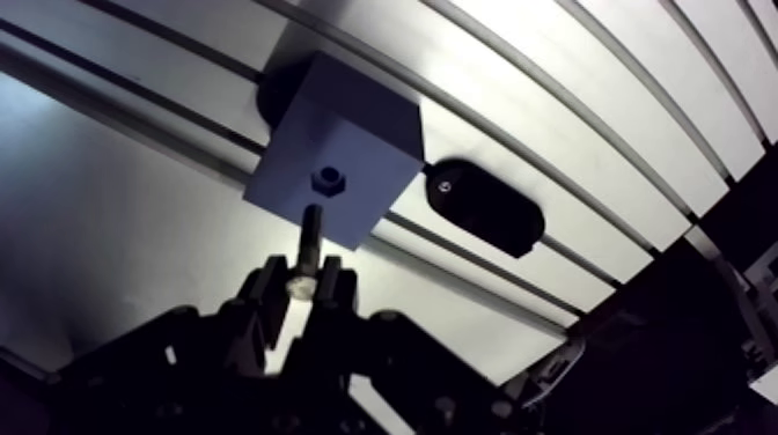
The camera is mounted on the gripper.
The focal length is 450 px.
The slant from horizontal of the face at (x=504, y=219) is 61°.
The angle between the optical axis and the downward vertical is 36°.
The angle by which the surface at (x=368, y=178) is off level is 2°.
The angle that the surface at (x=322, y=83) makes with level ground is 87°.
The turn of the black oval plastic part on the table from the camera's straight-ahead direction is 71°.
